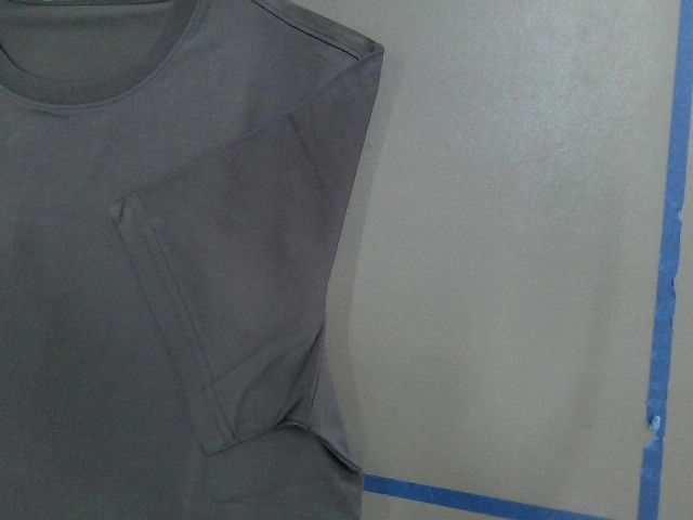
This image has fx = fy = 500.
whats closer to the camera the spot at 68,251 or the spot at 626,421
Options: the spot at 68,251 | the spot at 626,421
the spot at 626,421
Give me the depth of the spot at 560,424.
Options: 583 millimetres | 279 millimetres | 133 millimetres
279 millimetres
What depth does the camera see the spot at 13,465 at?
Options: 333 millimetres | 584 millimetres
333 millimetres
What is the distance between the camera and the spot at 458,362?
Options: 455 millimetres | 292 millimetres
292 millimetres
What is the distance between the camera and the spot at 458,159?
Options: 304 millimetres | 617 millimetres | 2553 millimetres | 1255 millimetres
304 millimetres
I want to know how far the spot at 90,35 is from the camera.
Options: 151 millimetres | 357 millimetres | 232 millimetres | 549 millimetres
357 millimetres
